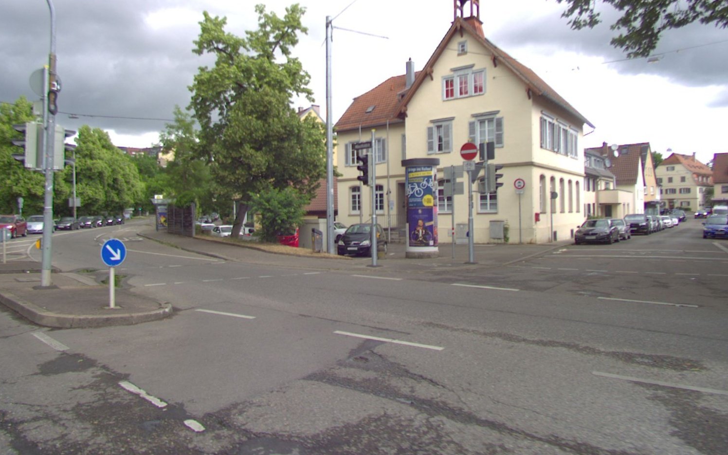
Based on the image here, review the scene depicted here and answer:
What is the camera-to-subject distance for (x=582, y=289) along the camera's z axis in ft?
35.5

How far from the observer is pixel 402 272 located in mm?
13892

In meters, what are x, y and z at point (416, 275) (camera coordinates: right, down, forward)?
(1.40, 1.26, 13.51)

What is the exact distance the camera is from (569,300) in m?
9.22

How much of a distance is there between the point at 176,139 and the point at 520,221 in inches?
889

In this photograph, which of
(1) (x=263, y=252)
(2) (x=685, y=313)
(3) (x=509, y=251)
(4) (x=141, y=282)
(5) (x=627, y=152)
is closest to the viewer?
(2) (x=685, y=313)

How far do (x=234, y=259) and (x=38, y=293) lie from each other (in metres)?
8.35

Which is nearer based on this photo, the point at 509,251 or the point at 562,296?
the point at 562,296

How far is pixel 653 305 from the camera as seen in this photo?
8939 millimetres

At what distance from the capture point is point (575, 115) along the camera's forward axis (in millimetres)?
32652

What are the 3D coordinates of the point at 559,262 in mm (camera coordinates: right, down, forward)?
(6734, 1163, 17542)

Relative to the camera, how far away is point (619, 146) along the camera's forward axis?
6567 cm

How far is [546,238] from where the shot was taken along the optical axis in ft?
96.1

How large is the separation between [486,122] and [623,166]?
142 ft

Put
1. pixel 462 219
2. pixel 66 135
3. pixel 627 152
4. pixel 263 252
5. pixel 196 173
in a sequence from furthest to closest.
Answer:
pixel 627 152, pixel 196 173, pixel 462 219, pixel 263 252, pixel 66 135

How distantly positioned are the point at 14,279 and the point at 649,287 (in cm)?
1472

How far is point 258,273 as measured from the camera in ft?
44.2

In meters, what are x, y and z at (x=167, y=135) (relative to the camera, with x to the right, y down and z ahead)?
(-13.44, -6.13, 31.96)

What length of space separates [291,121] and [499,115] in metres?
13.5

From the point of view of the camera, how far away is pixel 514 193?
28042 mm

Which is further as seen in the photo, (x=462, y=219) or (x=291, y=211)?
(x=462, y=219)

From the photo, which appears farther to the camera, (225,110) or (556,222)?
(556,222)

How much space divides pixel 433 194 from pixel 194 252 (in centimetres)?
1019
